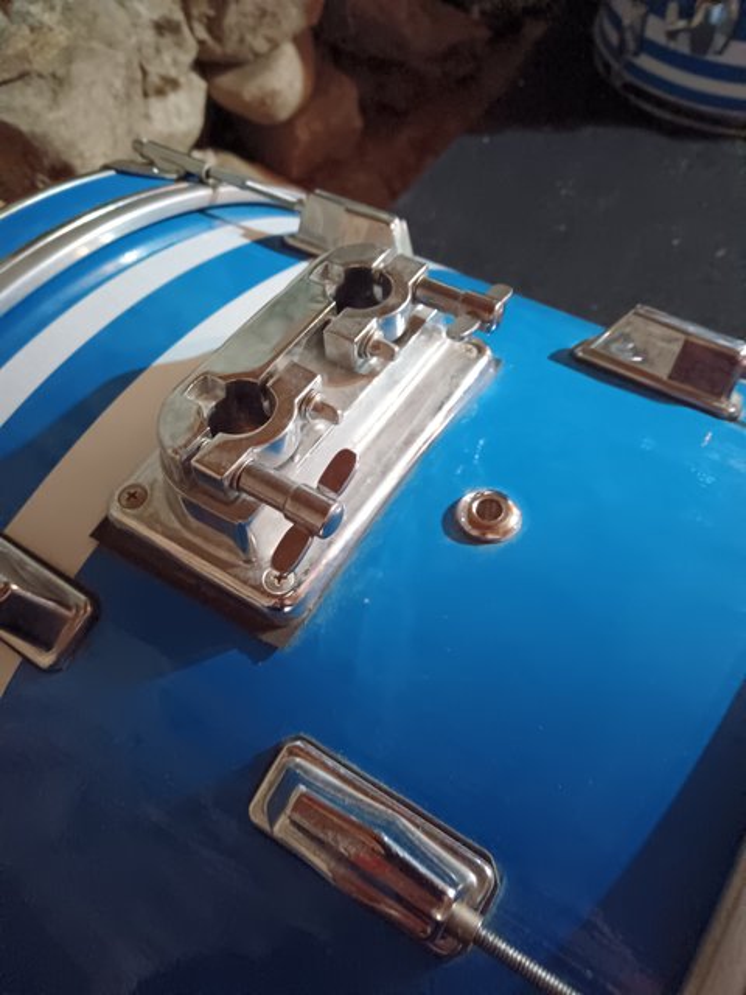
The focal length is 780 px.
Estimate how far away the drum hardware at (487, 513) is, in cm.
25.8
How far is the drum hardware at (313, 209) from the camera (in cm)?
40.2
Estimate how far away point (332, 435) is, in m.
0.239
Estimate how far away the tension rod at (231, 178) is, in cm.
41.1
